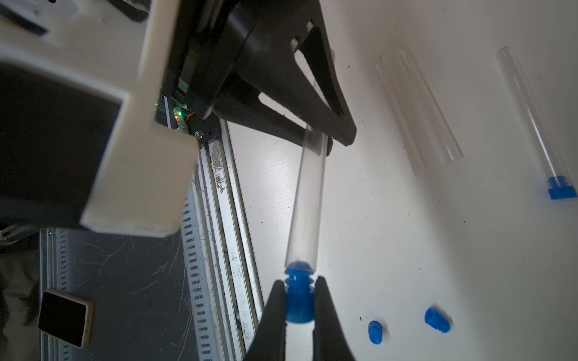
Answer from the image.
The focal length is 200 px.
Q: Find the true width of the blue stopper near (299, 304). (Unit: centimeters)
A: 1.2 centimeters.
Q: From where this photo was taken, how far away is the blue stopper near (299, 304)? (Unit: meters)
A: 0.083 meters.
